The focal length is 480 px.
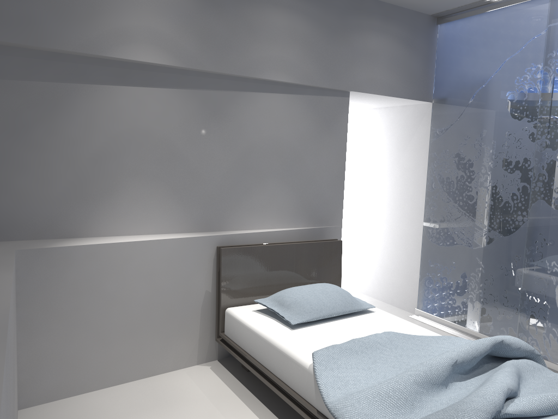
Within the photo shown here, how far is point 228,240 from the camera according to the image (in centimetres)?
338

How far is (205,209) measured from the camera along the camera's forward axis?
340cm

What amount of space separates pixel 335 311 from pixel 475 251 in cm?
160

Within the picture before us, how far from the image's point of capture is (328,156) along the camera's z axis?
3.89 meters

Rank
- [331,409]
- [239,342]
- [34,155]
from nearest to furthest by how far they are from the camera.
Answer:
[331,409], [34,155], [239,342]

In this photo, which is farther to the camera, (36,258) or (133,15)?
(133,15)

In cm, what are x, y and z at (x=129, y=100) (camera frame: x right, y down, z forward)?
(-94, -69, 305)

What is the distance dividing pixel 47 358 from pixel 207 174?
1498mm

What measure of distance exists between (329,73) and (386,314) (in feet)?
6.10

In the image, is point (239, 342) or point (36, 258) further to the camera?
point (239, 342)

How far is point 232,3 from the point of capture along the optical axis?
326 centimetres

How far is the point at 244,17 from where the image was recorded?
10.9 feet

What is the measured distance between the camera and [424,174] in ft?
14.8

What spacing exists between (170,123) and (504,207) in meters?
2.61

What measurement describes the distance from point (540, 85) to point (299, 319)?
8.01ft

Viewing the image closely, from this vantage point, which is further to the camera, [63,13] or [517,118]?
[517,118]

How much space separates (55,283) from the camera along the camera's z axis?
2715mm

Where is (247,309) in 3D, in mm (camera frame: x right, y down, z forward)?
(-211, 670, 3255)

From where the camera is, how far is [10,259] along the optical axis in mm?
2343

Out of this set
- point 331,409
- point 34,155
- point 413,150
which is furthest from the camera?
point 413,150

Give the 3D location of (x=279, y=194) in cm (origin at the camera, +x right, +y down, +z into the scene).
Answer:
(0, -11, 369)

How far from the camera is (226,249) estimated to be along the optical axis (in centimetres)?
327

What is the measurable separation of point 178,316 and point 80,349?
2.06 feet
